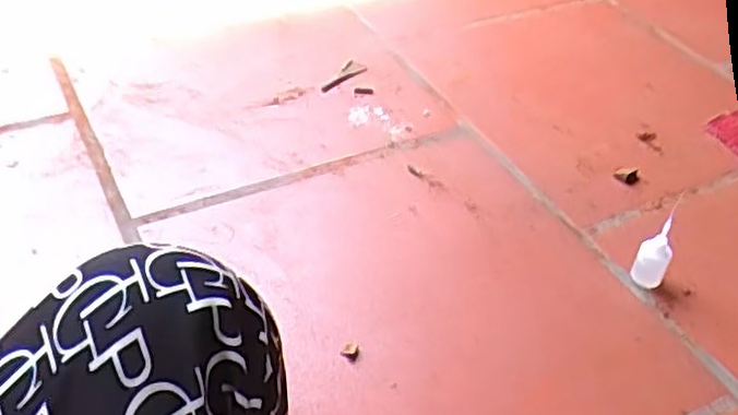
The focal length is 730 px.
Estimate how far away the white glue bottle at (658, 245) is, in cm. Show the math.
Edge pixels: (682, 193), (642, 287)
True size ~ 11.9 cm
Apparent size = sqrt((682 - 642)**2 + (287 - 193)**2) = 102 px
Depth = focal length * true size / apparent size = 730 * 11.9 / 102 = 85.2 cm
